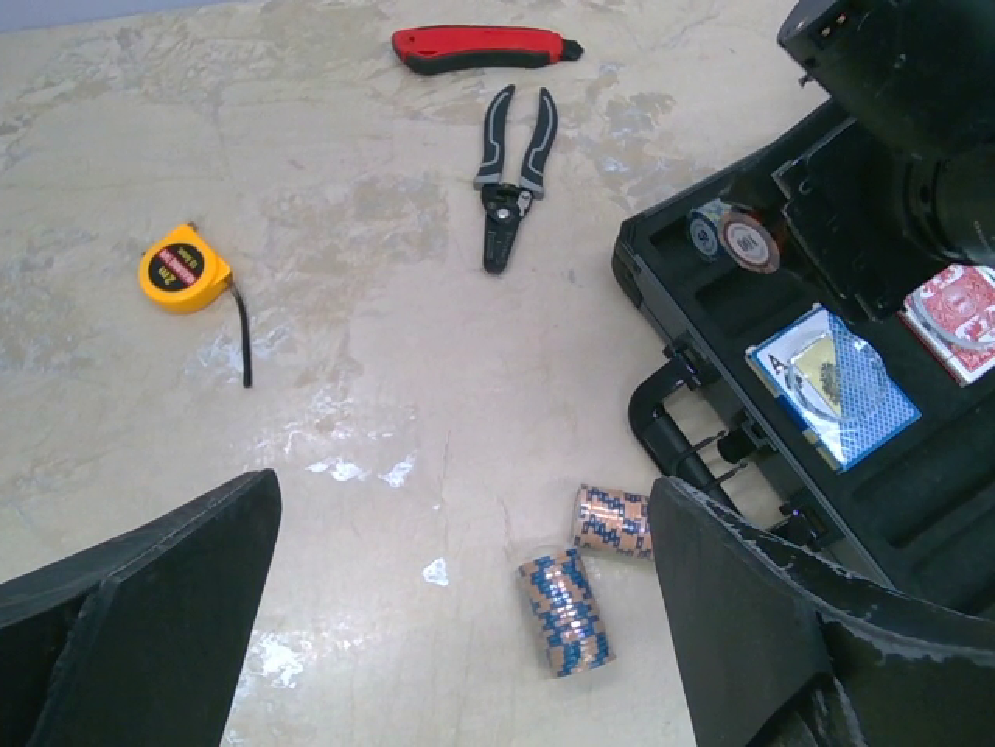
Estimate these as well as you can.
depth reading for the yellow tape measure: 481 millimeters
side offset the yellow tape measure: left by 218 millimeters
